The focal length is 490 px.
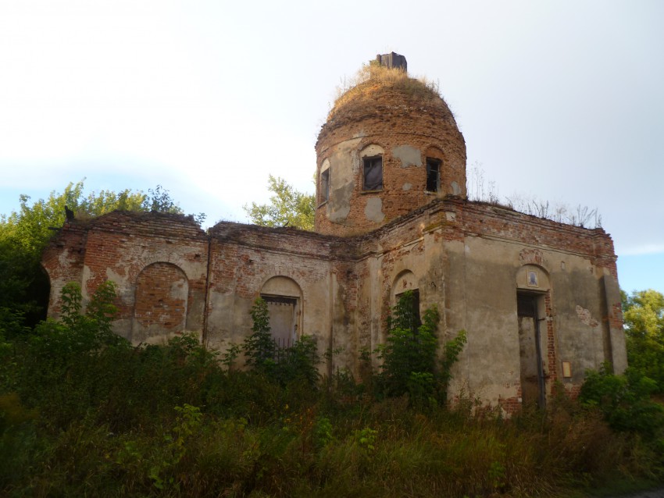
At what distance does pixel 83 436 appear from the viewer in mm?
6281

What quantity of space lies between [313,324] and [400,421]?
4933 mm

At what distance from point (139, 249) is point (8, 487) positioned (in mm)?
7124

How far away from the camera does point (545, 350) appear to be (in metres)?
11.6

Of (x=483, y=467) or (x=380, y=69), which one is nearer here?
(x=483, y=467)

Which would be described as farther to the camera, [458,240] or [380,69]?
[380,69]

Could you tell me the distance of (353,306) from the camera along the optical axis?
13.6m

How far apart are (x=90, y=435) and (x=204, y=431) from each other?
142 cm

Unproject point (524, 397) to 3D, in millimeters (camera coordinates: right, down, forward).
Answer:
(4545, 3513, 11641)

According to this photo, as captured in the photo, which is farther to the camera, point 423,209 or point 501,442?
point 423,209

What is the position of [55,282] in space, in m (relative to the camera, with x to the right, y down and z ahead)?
(-6.33, 0.78, 11.31)

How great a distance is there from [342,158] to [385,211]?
2497 mm

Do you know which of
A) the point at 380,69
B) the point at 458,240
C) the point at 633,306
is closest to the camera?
the point at 458,240

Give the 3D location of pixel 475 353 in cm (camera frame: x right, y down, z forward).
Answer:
(299, 219, 1028)

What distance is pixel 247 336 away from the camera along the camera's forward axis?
12.1m

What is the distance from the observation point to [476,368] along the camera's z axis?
10.2 meters

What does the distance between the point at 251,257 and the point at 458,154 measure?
8.22m

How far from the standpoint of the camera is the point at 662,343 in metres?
22.0

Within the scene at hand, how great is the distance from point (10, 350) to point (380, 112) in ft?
39.5

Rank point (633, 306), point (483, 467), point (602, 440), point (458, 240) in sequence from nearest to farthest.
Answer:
point (483, 467), point (602, 440), point (458, 240), point (633, 306)

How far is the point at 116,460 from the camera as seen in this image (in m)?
5.81

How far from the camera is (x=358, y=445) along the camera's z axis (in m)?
7.38

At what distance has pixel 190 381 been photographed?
361 inches
